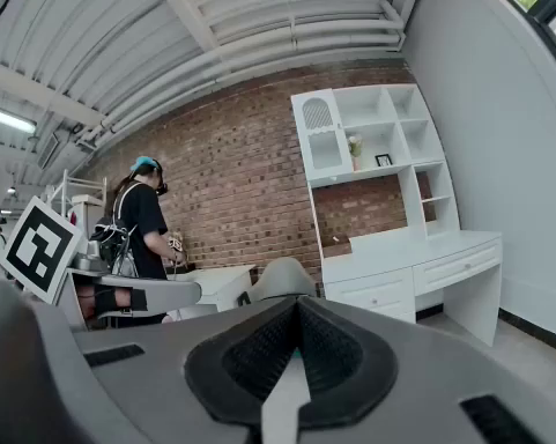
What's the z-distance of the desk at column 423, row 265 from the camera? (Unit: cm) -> ~60.0 cm
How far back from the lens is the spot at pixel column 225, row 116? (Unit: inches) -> ~60.2 in
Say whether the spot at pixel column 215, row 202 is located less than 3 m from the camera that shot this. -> yes
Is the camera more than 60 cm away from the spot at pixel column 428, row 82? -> yes
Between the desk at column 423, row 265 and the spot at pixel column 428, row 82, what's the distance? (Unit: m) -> ~1.655 m
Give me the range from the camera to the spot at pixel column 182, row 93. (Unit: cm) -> ~148.0 cm
